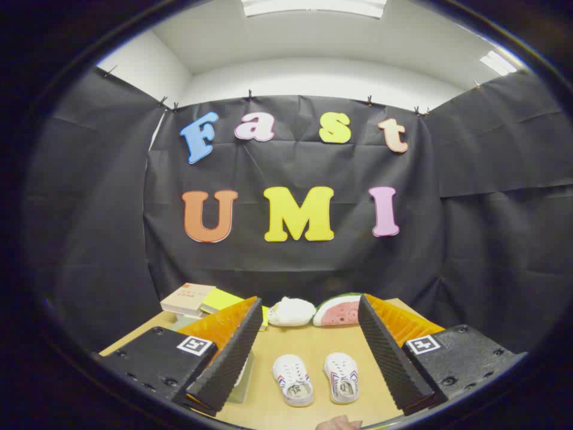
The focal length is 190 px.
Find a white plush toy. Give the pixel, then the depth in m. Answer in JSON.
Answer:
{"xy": [291, 312], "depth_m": 0.608}

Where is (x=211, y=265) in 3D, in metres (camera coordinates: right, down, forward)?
(-0.391, 0.289, 0.903)

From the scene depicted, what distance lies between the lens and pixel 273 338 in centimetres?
51.5

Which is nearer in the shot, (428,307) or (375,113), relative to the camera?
(428,307)

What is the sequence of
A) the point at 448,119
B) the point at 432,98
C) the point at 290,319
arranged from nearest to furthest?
1. the point at 290,319
2. the point at 448,119
3. the point at 432,98

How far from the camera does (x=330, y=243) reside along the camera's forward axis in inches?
35.45

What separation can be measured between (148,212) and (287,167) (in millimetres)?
870

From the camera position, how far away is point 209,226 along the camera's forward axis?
94.0cm

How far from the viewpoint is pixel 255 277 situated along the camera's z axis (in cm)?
88.2

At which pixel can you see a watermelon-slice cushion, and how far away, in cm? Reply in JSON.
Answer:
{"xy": [339, 311], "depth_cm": 59.4}

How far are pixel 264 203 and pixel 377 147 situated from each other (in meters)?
0.739

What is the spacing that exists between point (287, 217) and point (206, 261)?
0.492m

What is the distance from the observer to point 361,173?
3.122 feet

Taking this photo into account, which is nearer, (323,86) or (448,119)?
(448,119)

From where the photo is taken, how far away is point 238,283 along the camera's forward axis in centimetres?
88.2

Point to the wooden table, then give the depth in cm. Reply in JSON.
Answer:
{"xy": [306, 340], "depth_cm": 50.0}

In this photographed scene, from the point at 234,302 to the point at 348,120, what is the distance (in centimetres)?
125.3

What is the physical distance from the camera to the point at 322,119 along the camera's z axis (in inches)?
39.75

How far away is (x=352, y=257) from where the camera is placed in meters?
0.883

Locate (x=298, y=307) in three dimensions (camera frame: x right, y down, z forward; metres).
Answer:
(0.034, 0.386, 0.623)
